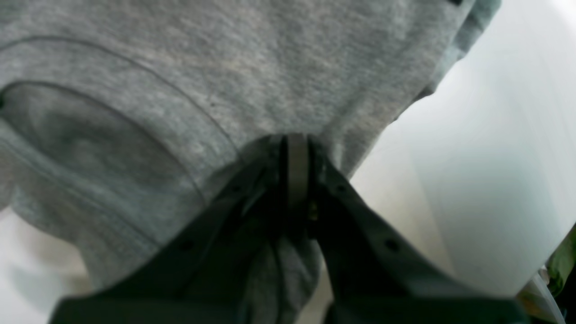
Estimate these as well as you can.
Check if point (55,23) is closer to camera than point (549,23).
yes

Do you think point (89,254) or point (433,151) is closer to the camera? Reply in plain English.
Measured from the camera, the closer of point (89,254) and point (433,151) is point (89,254).

Camera-to-point (508,190) range? Reply in plain English.
The depth of point (508,190) is 13.8 centimeters.

Could you estimate how far point (532,34) is from the camera? Reply in plain English.
Looking through the camera, point (532,34) is about 13.7 centimeters away.

depth from camera for point (554,237)
Reply in plain English.
The camera's distance to point (554,237) comes out to 14.2 centimeters.

Measure how far point (55,23) and point (549,23) are from each other. Reply in plain English.
The estimated distance from point (549,23) to point (55,23) is 25.2 centimeters.

